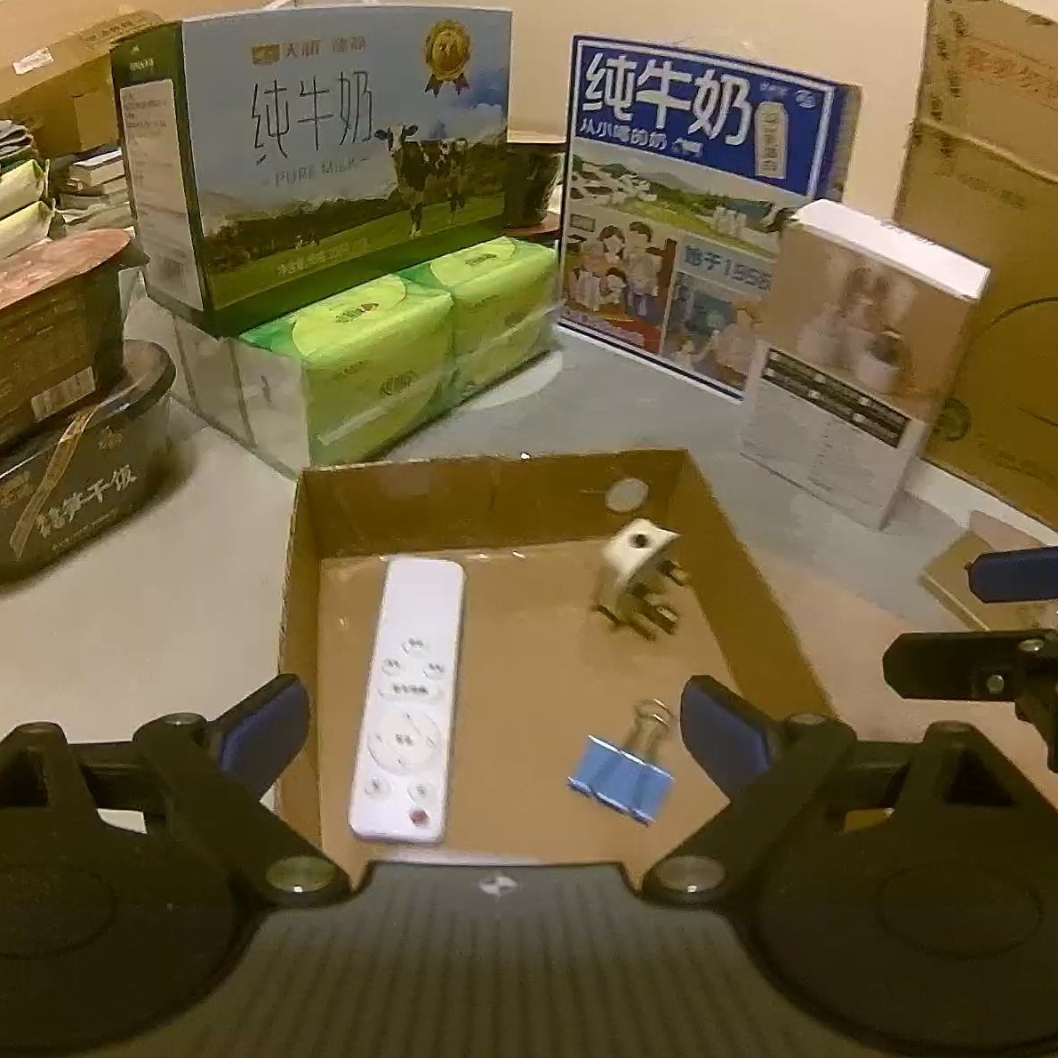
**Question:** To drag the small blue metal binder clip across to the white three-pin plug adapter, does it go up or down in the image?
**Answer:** up

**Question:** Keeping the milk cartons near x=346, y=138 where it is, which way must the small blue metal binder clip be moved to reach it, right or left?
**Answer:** left

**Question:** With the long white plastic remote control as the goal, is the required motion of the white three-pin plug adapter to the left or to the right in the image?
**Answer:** left

